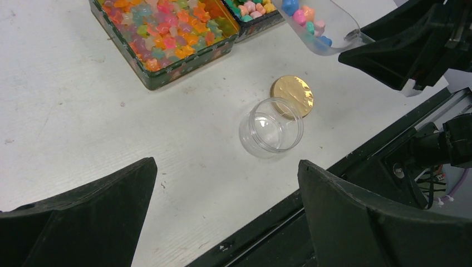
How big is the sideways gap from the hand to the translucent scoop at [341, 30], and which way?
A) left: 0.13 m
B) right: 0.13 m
B
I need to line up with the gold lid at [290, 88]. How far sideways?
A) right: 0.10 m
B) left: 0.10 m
A
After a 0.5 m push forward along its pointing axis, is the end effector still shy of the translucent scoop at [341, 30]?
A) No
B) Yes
A
